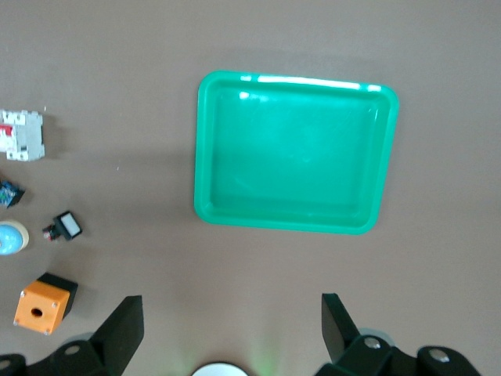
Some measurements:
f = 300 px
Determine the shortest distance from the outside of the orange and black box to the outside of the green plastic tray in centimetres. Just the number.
29.9
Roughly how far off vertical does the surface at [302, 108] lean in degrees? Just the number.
90
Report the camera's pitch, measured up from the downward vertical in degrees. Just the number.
15
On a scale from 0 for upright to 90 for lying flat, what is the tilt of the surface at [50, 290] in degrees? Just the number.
8
